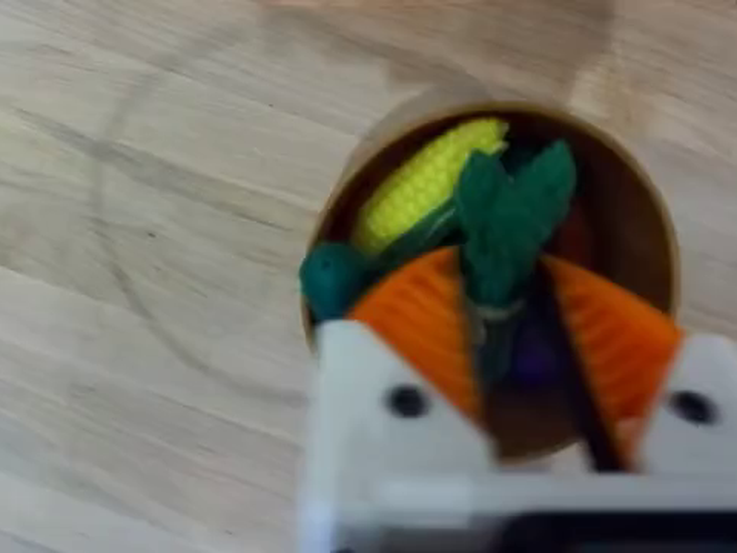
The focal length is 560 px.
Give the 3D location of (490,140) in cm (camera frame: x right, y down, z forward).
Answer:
(4.9, -5.4, 22.6)

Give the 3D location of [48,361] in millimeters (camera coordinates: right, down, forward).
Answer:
(-202, 54, 346)

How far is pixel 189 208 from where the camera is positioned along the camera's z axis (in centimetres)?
33.0

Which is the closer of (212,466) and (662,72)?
(662,72)

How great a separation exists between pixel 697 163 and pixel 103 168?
0.334m

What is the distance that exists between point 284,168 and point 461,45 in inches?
4.62

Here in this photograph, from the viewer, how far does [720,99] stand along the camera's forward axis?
0.296m

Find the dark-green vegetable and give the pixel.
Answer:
(508, 215)

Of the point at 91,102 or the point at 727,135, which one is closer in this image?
the point at 727,135

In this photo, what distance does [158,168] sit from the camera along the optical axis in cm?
33.0

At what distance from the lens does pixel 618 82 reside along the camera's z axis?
0.299m

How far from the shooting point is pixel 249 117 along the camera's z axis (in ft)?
1.057

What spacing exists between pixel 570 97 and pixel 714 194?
0.298ft

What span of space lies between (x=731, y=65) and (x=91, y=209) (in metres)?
0.363

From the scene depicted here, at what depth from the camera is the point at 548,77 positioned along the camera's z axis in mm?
301

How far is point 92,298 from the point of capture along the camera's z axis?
0.339 metres

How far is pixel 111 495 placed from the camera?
0.346 meters
